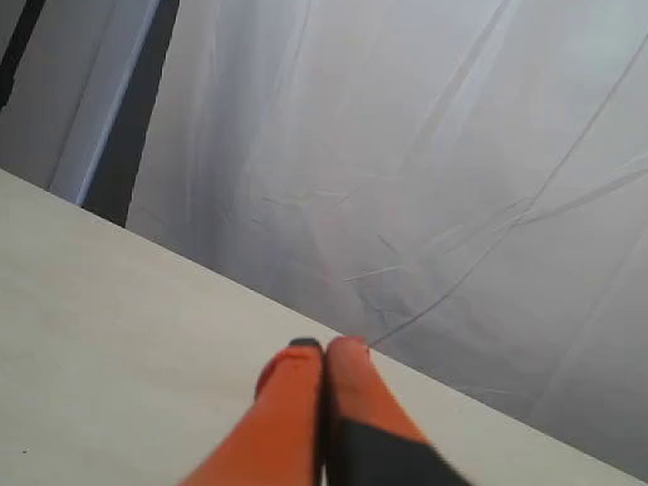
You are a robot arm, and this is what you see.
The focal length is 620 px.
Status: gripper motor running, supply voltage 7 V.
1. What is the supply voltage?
The supply voltage is 7 V.
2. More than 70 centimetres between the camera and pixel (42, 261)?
No
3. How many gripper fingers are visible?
Two gripper fingers are visible.
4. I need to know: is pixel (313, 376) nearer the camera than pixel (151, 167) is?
Yes
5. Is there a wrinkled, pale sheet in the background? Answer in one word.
Yes
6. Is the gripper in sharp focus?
No, the gripper at the bottom looks blurry.
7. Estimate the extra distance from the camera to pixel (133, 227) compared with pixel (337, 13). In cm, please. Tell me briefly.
Roughly 16.6 centimetres farther from the camera.
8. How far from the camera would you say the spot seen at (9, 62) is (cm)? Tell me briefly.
80.9 centimetres from the camera.
